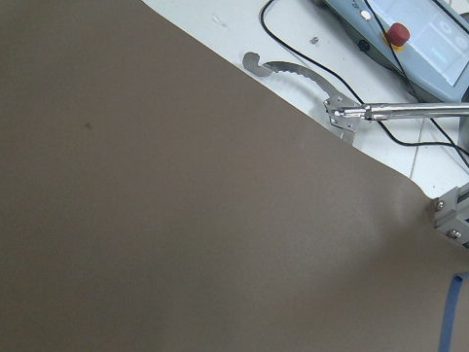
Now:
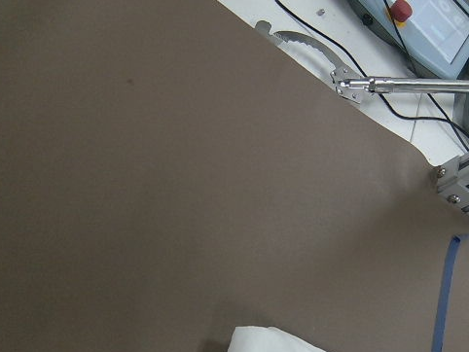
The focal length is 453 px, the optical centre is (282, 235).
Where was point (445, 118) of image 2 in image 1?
[449, 142]
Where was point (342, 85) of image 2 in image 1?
[337, 113]
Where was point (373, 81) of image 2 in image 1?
[369, 108]
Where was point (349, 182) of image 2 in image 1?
[335, 221]
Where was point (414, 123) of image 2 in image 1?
[416, 150]
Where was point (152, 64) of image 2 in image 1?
[113, 105]
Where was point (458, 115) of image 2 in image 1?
[464, 138]
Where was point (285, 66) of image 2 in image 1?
[264, 100]
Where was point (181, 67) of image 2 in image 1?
[146, 107]
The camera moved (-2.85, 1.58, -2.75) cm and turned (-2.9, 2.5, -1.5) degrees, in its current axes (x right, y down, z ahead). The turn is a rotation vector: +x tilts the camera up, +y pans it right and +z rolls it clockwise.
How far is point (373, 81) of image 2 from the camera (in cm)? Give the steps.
Same point in image 1: (369, 108)
Lens distortion: small
With the camera's turn undone = (369, 108) rotated by (2.9, -2.5, 1.5) degrees = (353, 86)
Disparity in x = 353 - 373 = -20 px
Pixels from centre = 353 - 282 = 71 px
Depth = (focal length · move right - pixels from centre · move ahead) / disparity = (453 · (-2.85) - 71 · (-2.75)) / (-20) = (-1291.05 - (-195.25)) / (-20) = -1095.8 / (-20) = 54.8 cm
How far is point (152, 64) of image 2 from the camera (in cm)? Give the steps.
Same point in image 1: (113, 105)
Lens distortion: small
With the camera's turn undone = (113, 105) rotated by (2.9, -2.5, 1.5) degrees = (91, 72)
Disparity in x = 91 - 152 = -61 px
Pixels from centre = 91 - 282 = -191 px
Depth = (focal length · move right - pixels from centre · move ahead) / disparity = (453 · (-2.85) - (-191) · (-2.75)) / (-61) = (-1291.05 - 525.25) / (-61) = -1816.3 / (-61) = 29.8 cm
